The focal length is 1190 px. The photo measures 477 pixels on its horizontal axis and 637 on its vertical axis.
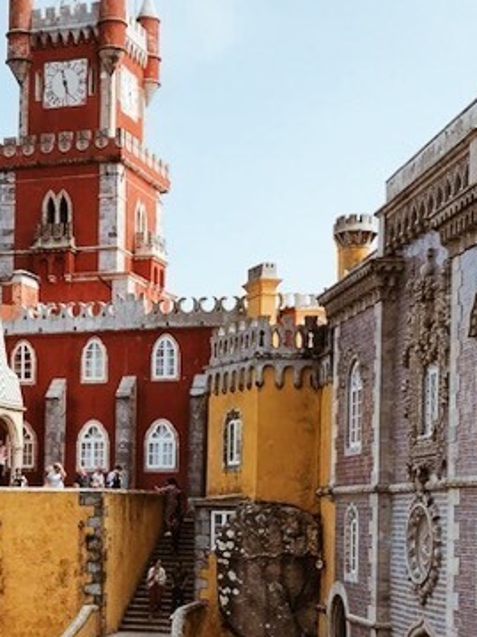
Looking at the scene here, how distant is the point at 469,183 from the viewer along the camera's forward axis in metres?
20.8

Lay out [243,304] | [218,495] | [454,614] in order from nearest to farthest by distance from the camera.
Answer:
1. [454,614]
2. [218,495]
3. [243,304]

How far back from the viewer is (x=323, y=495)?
2964 cm

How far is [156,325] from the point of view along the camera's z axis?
39550 mm

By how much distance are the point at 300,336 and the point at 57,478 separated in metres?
7.72

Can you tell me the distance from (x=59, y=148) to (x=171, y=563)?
2096 centimetres

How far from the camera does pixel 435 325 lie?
22049 mm

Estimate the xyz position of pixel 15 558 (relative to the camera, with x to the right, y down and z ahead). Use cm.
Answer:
(-551, 587, 2859)

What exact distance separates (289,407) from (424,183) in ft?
31.8

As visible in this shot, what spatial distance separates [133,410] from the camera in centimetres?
3885

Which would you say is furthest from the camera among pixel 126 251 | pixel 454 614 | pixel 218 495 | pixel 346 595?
pixel 126 251

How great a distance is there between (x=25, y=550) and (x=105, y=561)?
200 cm

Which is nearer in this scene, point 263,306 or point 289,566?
point 289,566

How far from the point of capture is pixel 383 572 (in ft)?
80.1

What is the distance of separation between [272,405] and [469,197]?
12243 millimetres

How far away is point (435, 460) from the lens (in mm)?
21695

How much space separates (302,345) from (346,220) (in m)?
4.77

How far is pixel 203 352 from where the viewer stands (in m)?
39.1

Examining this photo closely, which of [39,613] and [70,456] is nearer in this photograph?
[39,613]

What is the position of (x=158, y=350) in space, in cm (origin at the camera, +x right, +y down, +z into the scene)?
(-265, 106, 3952)

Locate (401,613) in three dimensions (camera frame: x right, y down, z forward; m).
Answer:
(3.27, 5.85, 23.40)

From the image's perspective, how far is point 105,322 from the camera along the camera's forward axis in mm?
39905

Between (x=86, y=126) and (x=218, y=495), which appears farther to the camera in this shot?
(x=86, y=126)
